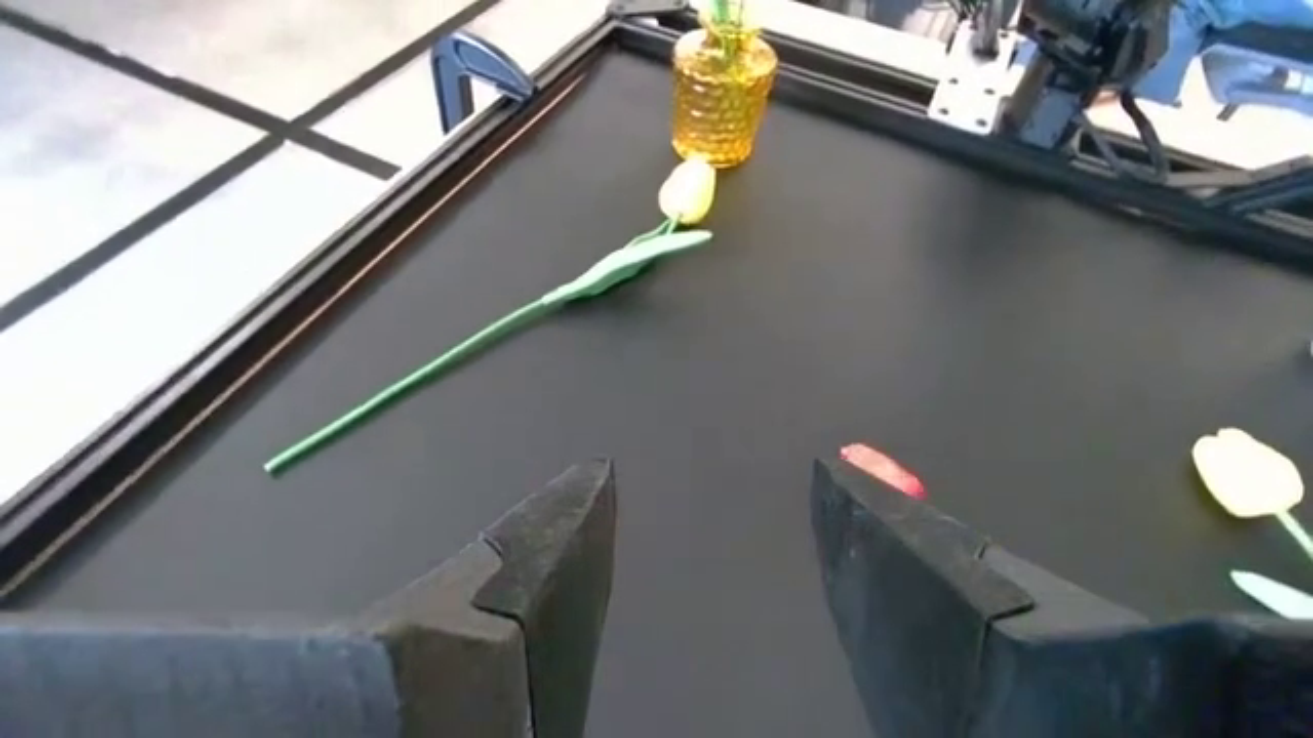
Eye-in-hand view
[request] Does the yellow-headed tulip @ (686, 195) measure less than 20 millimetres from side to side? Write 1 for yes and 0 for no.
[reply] 0
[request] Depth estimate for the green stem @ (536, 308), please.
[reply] 395 millimetres
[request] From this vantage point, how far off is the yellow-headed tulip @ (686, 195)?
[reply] 438 millimetres
